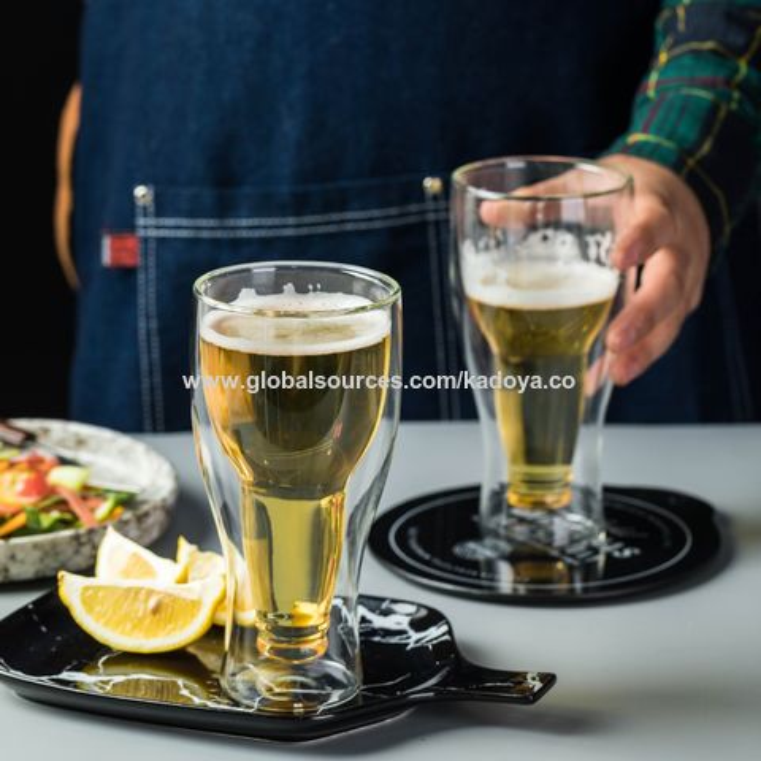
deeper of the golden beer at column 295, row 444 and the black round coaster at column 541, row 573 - The black round coaster.
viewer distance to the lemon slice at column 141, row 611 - 97 cm.
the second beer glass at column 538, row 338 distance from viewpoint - 108 cm.
